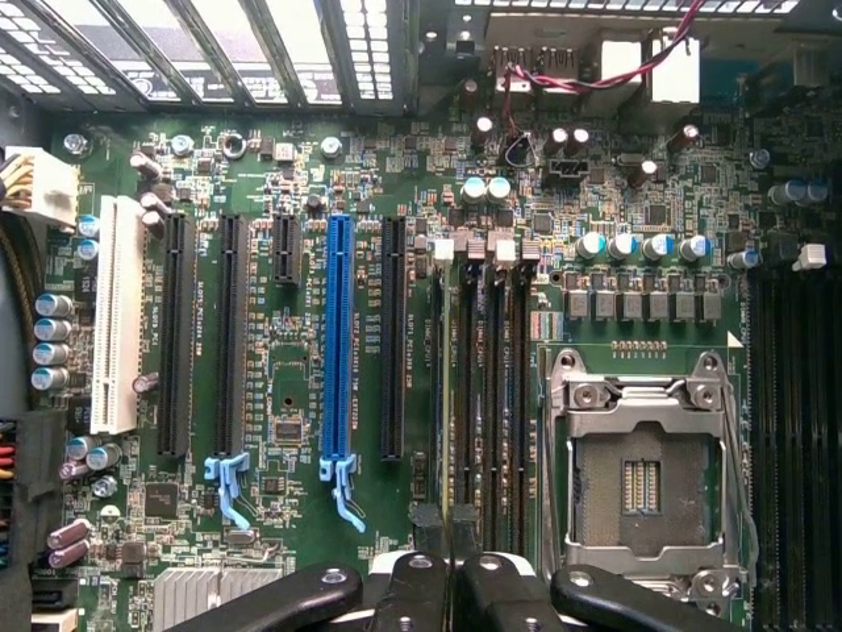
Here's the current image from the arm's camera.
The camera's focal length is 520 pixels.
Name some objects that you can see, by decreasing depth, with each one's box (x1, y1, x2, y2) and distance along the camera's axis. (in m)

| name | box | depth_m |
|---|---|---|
| green computer motherboard | [43, 109, 833, 632] | 0.195 |
| white power connector | [4, 146, 79, 230] | 0.189 |
| silver metal heatsink | [153, 567, 283, 632] | 0.186 |

